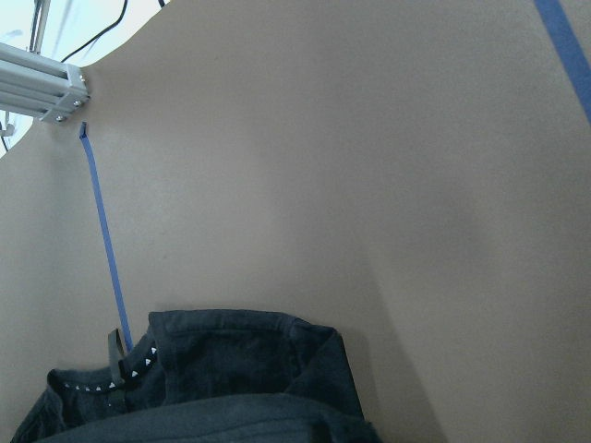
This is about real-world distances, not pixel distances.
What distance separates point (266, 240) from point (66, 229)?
26.9 cm

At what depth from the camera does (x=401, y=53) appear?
26.7 cm

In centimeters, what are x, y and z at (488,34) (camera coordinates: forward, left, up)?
(24.0, -10.8, 10.4)

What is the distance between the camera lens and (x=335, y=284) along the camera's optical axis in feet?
0.942

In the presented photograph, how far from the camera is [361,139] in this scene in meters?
0.279

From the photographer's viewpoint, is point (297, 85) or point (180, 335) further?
point (180, 335)

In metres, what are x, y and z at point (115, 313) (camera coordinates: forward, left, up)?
(0.411, 0.174, -0.090)

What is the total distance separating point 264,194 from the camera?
32.0 centimetres

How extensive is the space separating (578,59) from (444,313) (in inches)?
5.96

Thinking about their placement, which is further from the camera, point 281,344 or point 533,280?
point 281,344

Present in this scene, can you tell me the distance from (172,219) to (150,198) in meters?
0.034

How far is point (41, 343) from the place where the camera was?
1.588ft

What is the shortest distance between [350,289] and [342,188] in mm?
67

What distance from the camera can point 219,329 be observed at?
0.335 meters

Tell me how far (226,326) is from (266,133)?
15.1cm

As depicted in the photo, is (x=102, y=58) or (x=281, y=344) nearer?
(x=281, y=344)

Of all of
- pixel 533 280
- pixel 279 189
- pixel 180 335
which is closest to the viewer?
pixel 533 280

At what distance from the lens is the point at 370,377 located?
272mm

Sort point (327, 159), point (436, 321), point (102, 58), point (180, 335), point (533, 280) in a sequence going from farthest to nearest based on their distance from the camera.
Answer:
point (102, 58), point (180, 335), point (327, 159), point (436, 321), point (533, 280)

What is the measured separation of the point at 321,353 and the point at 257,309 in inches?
2.59

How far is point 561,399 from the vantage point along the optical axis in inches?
8.52

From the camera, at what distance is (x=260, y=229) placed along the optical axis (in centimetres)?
32.1

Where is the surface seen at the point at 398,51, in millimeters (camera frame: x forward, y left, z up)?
(268, -64, 106)
